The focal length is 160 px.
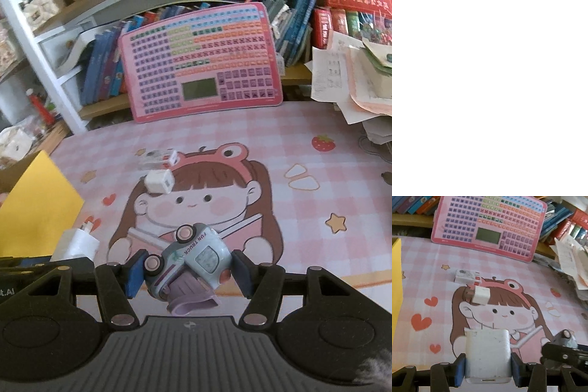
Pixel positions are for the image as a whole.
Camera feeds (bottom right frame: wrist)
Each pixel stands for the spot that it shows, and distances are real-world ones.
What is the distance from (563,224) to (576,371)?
1.953 feet

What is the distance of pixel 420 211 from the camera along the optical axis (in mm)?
447

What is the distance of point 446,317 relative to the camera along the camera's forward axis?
0.260 metres

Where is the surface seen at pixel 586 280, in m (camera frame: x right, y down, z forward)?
(0.273, -0.047, 0.395)

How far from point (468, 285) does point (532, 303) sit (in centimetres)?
15.3

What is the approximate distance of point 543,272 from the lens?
0.509 m

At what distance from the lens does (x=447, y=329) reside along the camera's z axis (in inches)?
9.65

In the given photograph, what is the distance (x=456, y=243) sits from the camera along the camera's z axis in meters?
0.435

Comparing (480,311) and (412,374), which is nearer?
(412,374)

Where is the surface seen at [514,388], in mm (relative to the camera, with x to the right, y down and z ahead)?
(38, 140, 206)

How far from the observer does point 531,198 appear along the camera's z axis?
42.9cm

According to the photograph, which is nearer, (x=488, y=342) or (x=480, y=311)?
(x=488, y=342)

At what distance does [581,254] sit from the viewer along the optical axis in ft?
1.567

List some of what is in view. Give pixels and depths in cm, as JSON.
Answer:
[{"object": "charger", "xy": [488, 354], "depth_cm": 13.3}]

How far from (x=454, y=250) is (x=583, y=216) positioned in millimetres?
534

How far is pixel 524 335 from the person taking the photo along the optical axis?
28.7cm

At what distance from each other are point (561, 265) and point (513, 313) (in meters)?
0.225

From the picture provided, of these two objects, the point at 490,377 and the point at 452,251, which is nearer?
the point at 490,377
